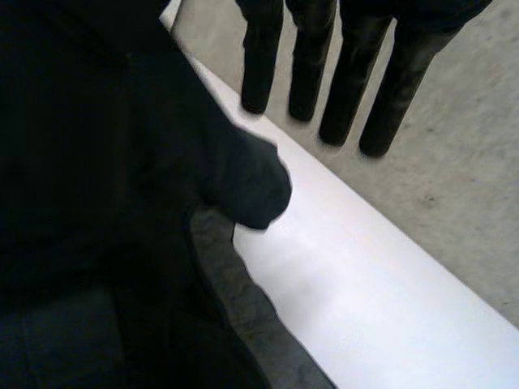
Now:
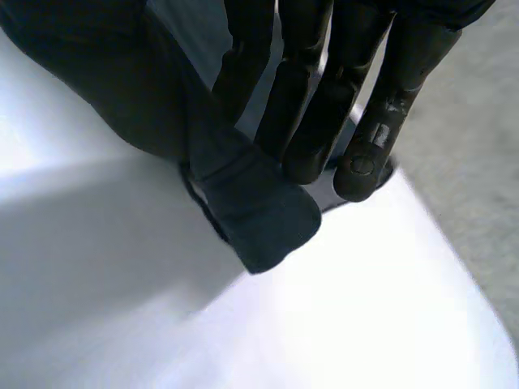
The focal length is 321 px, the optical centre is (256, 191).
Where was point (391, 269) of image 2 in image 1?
out of view
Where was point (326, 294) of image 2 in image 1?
out of view
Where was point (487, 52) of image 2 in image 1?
[481, 132]
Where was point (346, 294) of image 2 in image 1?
out of view
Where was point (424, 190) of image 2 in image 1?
[472, 279]
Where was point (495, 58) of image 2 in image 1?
[492, 136]
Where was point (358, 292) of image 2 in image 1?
out of view
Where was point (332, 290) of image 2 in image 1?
out of view
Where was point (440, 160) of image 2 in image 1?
[477, 244]
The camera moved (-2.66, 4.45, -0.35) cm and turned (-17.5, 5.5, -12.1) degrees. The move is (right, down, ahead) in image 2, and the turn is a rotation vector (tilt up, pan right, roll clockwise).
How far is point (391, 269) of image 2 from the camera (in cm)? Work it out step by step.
In image 1: out of view, so can't triangulate
Depth ≈ 36.3 cm
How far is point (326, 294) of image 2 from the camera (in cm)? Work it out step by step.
In image 1: out of view, so can't triangulate
Depth ≈ 26.6 cm
